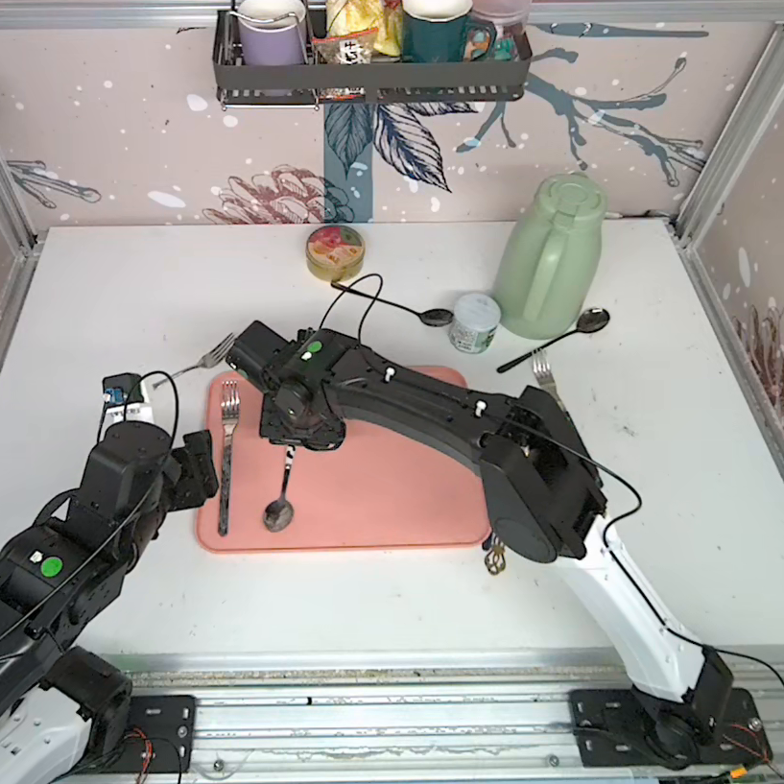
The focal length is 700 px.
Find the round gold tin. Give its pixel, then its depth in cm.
(334, 254), 115.8 cm
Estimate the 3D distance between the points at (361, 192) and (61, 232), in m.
0.540
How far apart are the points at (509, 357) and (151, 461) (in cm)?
65.3
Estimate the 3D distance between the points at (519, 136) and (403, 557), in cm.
70.8
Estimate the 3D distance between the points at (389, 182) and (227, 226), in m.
0.300
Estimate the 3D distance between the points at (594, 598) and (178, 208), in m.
0.902
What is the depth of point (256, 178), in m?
1.211
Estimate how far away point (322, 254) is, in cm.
115.9
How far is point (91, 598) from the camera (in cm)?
52.7
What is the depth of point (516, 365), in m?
1.052
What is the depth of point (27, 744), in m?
0.583
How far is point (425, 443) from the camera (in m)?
0.641
